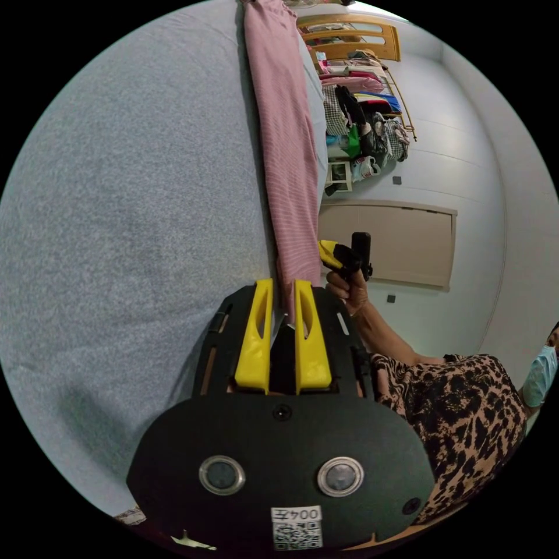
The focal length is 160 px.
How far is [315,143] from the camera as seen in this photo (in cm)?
29.6

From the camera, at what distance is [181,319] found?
0.11 m

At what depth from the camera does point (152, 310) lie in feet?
0.29

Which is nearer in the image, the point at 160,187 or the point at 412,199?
the point at 160,187

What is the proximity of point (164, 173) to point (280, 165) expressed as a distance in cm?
15.4

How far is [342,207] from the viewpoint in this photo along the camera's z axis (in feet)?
6.83

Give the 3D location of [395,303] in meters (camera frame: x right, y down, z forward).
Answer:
(1.693, 0.275, 2.085)

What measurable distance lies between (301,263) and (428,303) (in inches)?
106.56

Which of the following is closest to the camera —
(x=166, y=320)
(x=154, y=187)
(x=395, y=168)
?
(x=154, y=187)

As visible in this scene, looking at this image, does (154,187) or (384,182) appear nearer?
(154,187)

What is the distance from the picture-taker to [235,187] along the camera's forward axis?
14.2 centimetres

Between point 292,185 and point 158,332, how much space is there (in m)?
0.25

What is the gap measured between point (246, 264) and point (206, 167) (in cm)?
10.3

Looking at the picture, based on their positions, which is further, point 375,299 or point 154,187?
point 375,299

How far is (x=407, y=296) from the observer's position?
1.99 m

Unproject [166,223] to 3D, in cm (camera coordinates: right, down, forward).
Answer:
(-7.6, -4.0, 8.9)

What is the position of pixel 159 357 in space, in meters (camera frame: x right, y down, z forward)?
(-0.086, 0.052, 0.091)

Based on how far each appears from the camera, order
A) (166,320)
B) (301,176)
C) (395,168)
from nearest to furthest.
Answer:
(166,320) → (301,176) → (395,168)

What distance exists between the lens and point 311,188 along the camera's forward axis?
28.6 centimetres

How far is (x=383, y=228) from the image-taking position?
1910 millimetres

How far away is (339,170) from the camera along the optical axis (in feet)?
5.33

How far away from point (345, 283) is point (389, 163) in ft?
7.96

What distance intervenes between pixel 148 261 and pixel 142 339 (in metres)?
0.05
